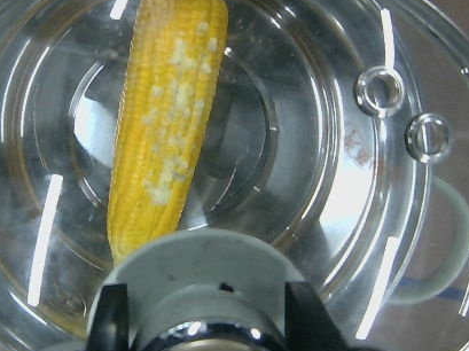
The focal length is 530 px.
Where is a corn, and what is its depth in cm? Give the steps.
Location: (164, 122)
Edge pixels: (120, 116), (205, 132)
Apparent span = sqrt((205 - 120)^2 + (132 - 116)^2) = 86 px
True span ≈ 4.7 cm
Depth = focal length * true span / apparent span = 530 * 4.7 / 86 = 29.0 cm
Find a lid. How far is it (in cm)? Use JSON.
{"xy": [348, 190], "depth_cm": 27.9}
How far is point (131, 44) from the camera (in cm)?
27.9
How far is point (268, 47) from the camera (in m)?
0.264
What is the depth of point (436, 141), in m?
0.218
